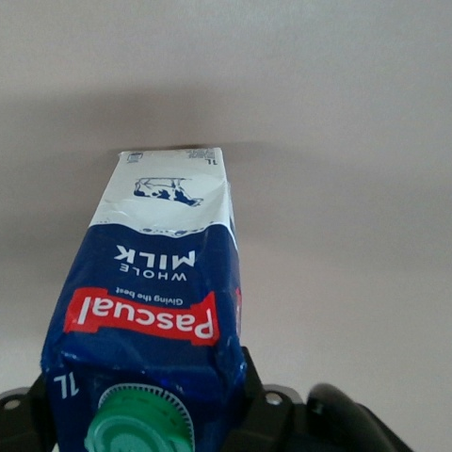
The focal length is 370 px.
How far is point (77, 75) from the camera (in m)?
0.29
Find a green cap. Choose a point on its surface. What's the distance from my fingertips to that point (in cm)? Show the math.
Where the fingertips would meet: at (152, 360), depth ≈ 16.4 cm
Green cap: at (141, 420), depth ≈ 10.4 cm
Ahead = object depth - fingertip depth = 10.4 - 16.4 = -6.0 cm
Right of the fingertips ≈ 0.1 cm
Down from the fingertips ≈ -0.4 cm
Straight-line distance = √(ahead² + right² + down²) = √((-6.0)² + 0.1² + (-0.4)²) = 6.0 cm
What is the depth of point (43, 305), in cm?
39.5
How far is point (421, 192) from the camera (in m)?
0.31
